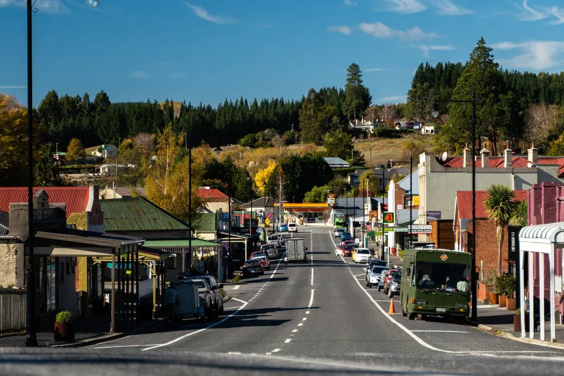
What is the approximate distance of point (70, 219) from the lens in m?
53.8

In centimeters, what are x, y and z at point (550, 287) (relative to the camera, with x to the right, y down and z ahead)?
(872, 324, 2967)

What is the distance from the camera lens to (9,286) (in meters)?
34.6

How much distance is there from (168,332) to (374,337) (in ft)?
28.6

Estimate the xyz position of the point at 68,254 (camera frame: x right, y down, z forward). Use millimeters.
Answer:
(-8295, 2615, 36354)

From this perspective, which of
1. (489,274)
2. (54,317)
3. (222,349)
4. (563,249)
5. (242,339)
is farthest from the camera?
(489,274)

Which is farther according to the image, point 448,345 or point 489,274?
point 489,274

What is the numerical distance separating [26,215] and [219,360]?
33.9 meters

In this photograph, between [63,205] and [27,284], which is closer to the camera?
[27,284]

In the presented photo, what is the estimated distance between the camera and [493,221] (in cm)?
6100

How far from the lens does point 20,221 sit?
115 ft

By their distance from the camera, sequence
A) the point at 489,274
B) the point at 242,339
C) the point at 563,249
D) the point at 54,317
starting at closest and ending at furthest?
the point at 242,339, the point at 54,317, the point at 563,249, the point at 489,274

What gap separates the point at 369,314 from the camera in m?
43.7

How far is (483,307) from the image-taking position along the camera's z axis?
166 feet

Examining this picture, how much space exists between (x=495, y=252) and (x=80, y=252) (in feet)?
115

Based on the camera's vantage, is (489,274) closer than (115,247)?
No

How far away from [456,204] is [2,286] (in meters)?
43.8

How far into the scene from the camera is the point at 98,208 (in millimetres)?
58786

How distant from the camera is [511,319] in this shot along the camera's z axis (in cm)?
4136

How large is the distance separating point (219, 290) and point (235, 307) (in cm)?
541

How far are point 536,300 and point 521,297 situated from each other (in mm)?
9251

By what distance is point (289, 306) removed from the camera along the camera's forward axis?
169 feet

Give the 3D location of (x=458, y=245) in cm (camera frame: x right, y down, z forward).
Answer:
(1361, 446, 7086)
